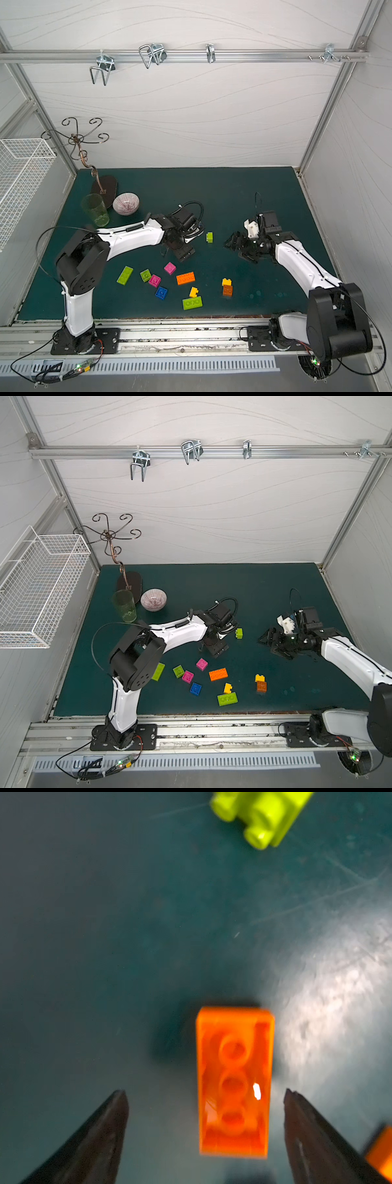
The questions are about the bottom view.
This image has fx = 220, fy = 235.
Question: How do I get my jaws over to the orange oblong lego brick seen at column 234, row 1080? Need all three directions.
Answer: 1.1cm right, then 1.1cm up, then 0.3cm forward

